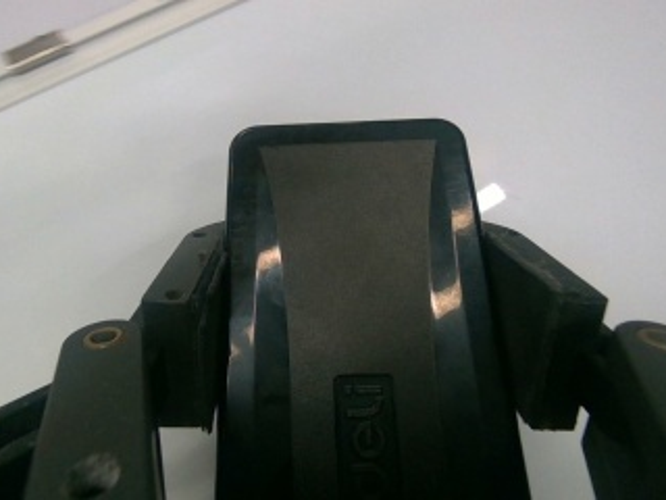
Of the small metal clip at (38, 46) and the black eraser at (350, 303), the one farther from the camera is the small metal clip.
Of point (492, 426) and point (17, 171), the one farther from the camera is point (17, 171).
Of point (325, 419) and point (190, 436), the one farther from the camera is point (190, 436).
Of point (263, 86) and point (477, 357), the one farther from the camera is point (263, 86).
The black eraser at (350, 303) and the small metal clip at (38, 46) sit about 0.134 meters from each other.
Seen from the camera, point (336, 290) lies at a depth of 0.080 meters.
